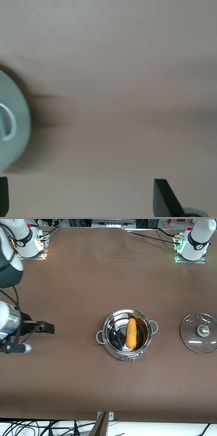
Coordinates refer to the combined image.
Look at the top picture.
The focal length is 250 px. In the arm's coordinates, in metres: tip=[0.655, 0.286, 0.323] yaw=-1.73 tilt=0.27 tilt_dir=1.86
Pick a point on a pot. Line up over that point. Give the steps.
Pot: pixel (11, 122)
Going straight down, the gripper lands at: (133, 87)
Error right in the picture ≈ -0.212 m
Error up in the picture ≈ -0.057 m
Picture right, in the arm's axes = (cos(yaw), sin(yaw)) = (cos(-1.73), sin(-1.73)) = (-0.159, -0.987)
Picture up, in the arm's axes = (-sin(yaw), cos(yaw)) = (0.987, -0.159)
Move = error right × picture right + error up × picture up = -0.212 × (-0.159, -0.987) + (-0.057) × (0.987, -0.159) = (-0.023, 0.218) m
New position = tip + move = (0.655, 0.286) + (-0.023, 0.218) = (0.632, 0.504) m
Distance to move = √((-0.023)² + 0.218²) = 0.219 m
Lined up to begin with (within 0.02 m)? 0.219 ≥ 0.02, so no
